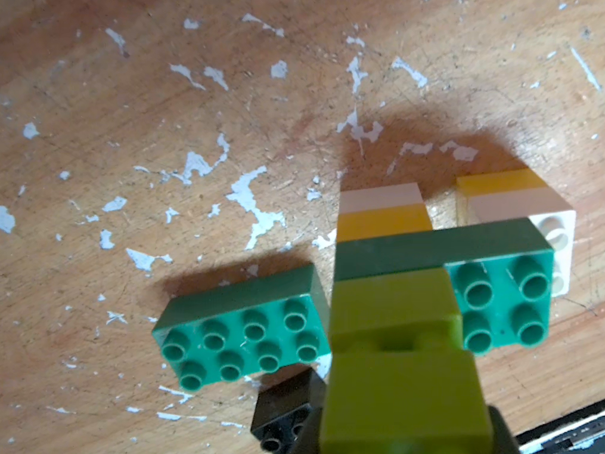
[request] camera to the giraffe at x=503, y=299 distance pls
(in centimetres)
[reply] 11.4 cm
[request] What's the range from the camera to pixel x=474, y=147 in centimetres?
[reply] 14.7 cm
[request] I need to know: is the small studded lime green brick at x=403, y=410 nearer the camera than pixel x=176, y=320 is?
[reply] yes
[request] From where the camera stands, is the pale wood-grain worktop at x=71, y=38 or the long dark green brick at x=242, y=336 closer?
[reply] the pale wood-grain worktop
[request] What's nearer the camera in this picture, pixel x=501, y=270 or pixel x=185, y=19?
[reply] pixel x=501, y=270
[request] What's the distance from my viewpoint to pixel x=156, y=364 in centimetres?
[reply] 21.3 cm
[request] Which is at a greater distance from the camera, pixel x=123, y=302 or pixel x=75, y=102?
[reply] pixel x=123, y=302
